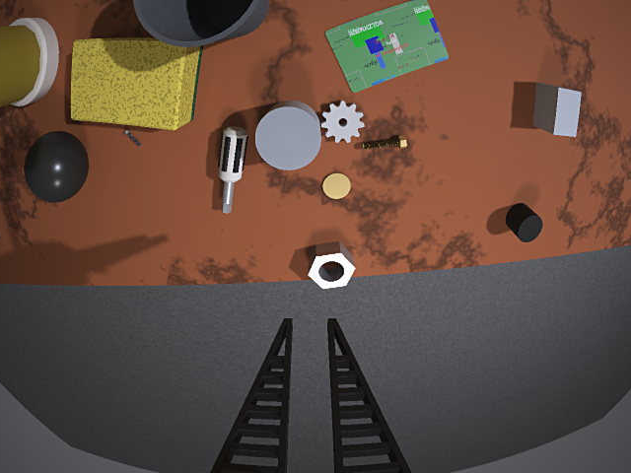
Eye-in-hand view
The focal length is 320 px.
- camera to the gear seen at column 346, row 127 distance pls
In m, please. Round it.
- 0.24 m
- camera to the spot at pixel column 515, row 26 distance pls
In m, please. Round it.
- 0.19 m
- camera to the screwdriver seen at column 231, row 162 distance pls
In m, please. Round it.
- 0.24 m
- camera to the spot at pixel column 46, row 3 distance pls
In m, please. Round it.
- 0.16 m
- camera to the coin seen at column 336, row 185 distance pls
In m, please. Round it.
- 0.27 m
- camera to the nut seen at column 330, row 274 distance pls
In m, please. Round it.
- 0.31 m
